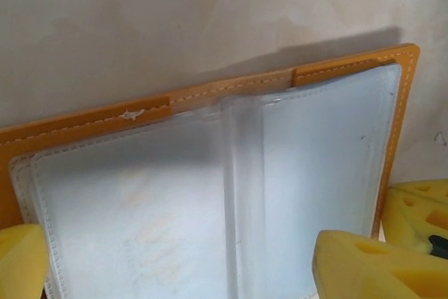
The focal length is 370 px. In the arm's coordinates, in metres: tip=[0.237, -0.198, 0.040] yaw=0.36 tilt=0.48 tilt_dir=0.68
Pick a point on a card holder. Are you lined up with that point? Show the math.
Card holder: pixel (183, 221)
Where the gripper would land: (152, 207)
Error right in the image ≈ 0.010 m
Error up in the image ≈ -0.007 m
Image right, in the arm's axes = (cos(yaw), sin(yaw)) = (cos(0.36), sin(0.36)) = (0.936, 0.352)
Image up, in the arm's axes = (-sin(yaw), cos(yaw)) = (-0.352, 0.936)
Move = error right × image right + error up × image up = 0.010 × (0.936, 0.352) + (-0.007) × (-0.352, 0.936) = (0.012, -0.003) m
Target = tip + move = (0.237, -0.198) + (0.012, -0.003) = (0.249, -0.201) m
Length of the move = √(0.012² + (-0.003)²) = 0.012 m
Lined up (within 0.02 m)? 0.012 < 0.02, so yes
